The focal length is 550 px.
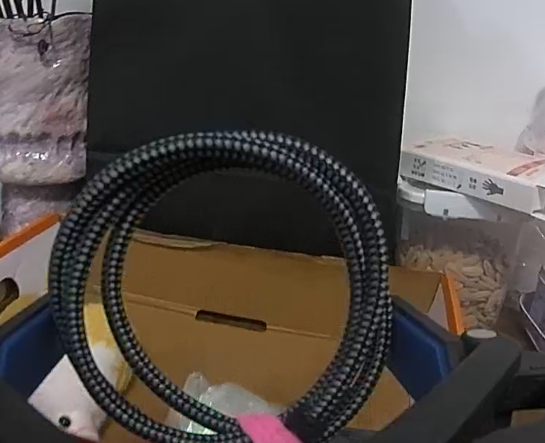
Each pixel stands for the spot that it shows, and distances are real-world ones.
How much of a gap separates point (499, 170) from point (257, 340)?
222 mm

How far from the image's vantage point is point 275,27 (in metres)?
0.374

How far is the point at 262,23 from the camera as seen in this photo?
1.233ft

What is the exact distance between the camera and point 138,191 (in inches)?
4.79

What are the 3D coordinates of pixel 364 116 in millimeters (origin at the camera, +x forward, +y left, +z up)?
(377, -66, 72)

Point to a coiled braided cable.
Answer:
(222, 274)

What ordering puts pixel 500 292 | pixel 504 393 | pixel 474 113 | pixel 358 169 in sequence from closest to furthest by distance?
pixel 504 393 → pixel 358 169 → pixel 500 292 → pixel 474 113

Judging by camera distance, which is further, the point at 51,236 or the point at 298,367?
the point at 51,236

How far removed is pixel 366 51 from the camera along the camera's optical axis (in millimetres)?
360

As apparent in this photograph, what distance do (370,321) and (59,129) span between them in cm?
38.4

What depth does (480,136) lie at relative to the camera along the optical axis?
48.3 cm

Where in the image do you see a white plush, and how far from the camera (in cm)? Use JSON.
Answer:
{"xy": [67, 407], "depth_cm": 26.5}

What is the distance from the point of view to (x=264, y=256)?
415mm

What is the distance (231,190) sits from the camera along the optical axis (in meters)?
0.420

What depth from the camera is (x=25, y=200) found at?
0.462m

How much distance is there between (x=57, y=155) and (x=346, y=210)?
1.248 ft

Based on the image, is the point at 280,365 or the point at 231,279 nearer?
the point at 280,365

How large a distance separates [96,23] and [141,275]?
8.31 inches

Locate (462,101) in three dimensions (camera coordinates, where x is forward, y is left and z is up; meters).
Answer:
(0.474, -0.176, 0.107)
